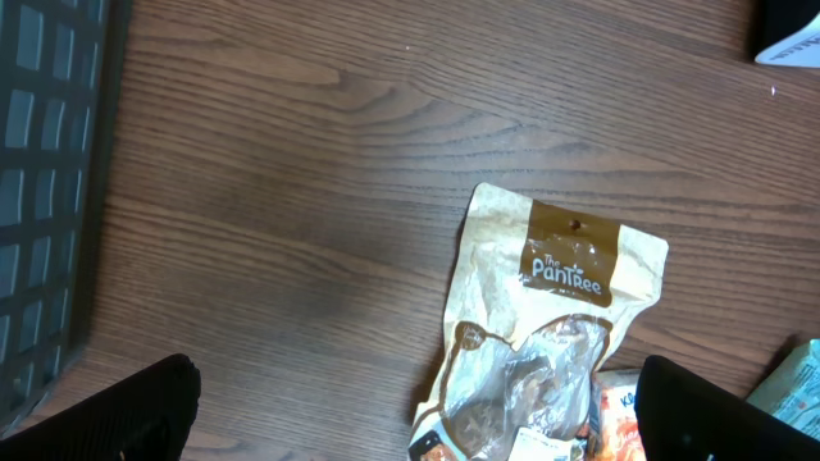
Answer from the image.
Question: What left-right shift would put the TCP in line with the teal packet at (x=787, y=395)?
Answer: 28.4 cm to the right

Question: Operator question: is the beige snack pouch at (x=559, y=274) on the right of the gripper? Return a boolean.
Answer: true

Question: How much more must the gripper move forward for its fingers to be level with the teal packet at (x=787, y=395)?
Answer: 15.6 cm

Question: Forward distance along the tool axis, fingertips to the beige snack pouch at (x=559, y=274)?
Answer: 17.5 cm

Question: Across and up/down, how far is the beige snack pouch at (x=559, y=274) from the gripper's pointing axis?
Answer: 10.2 cm to the right and 8.1 cm down

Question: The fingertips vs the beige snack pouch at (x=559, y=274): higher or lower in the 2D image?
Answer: lower

